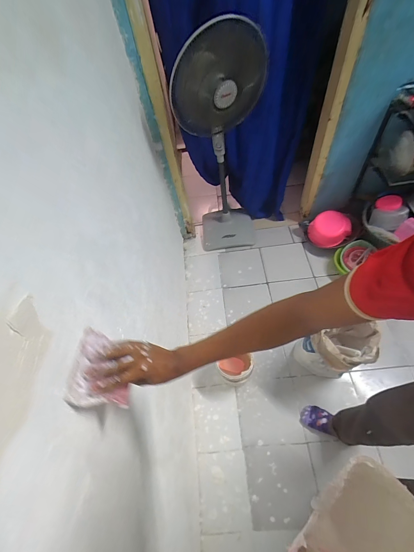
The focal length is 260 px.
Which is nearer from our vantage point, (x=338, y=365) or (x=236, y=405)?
(x=338, y=365)

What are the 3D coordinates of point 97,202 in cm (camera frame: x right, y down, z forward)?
(-65.7, -43.7, 156.5)

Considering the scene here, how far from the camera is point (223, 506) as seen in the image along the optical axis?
106.3 centimetres

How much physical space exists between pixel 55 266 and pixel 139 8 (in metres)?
1.356

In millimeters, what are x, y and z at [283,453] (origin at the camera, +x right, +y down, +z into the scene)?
(338, 792, 1136)

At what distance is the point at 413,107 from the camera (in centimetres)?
129.2

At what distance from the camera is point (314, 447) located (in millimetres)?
1126

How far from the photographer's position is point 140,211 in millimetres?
1626

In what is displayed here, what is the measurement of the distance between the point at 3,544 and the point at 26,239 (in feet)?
5.393

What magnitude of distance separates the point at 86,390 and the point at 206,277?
1.344 metres

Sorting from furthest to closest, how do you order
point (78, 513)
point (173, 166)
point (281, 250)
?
point (281, 250) → point (173, 166) → point (78, 513)

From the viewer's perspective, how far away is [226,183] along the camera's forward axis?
67.70 inches

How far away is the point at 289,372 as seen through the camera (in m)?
1.298

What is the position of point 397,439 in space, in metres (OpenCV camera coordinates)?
(0.592, 0.510, 0.800)

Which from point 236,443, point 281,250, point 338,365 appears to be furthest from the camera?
point 281,250

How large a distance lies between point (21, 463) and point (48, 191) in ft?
5.176

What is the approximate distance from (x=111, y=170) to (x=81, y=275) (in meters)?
0.719

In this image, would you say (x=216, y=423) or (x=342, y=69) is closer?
(x=342, y=69)

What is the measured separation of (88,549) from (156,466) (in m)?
0.303

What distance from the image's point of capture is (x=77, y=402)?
37.7 centimetres

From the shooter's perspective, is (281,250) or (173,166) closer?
(173,166)

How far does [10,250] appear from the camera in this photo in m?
1.553

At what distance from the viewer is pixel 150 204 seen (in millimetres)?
1596
